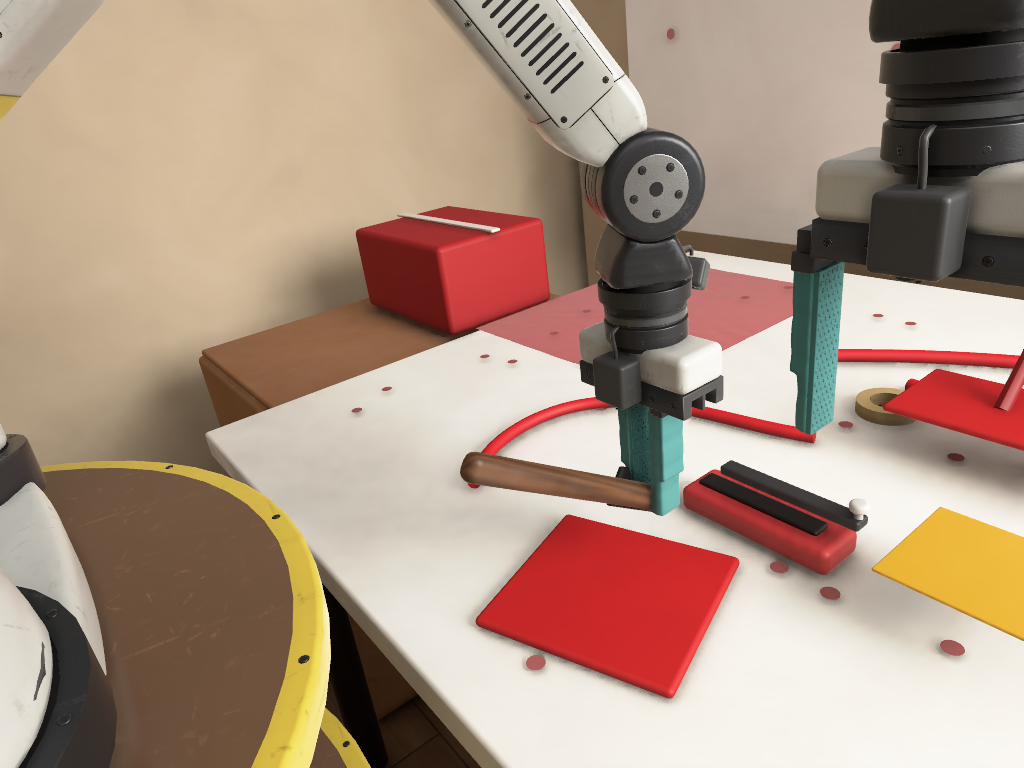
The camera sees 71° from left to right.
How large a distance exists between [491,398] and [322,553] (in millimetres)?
370

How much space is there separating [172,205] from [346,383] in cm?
92.3

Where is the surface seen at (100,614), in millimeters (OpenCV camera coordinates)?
(-241, 135, 417)

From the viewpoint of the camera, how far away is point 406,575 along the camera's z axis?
0.693m

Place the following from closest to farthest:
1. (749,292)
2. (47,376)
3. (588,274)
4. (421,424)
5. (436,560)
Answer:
(436,560), (421,424), (749,292), (47,376), (588,274)

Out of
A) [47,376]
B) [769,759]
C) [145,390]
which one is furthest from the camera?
[145,390]

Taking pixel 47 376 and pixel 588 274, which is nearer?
pixel 47 376

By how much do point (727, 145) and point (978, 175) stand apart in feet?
4.866

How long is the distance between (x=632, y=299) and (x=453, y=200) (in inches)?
70.94

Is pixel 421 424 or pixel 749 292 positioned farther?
pixel 749 292

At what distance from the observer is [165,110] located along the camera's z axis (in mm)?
1680

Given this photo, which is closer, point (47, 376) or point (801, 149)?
point (801, 149)

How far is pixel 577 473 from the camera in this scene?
0.541m

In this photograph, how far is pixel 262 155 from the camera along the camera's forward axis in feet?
6.031

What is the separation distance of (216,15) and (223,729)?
180.2cm

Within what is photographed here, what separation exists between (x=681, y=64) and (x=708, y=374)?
1405mm

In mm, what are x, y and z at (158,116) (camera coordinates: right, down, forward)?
(-830, -628, 1674)

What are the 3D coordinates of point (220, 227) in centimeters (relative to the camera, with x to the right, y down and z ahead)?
(-74.5, -40.0, 182.2)

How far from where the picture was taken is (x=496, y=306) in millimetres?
1443

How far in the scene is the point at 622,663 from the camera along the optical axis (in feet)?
1.803

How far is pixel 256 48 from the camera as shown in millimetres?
1764

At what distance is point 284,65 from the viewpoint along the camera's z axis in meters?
1.813

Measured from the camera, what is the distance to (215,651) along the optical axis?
378 millimetres
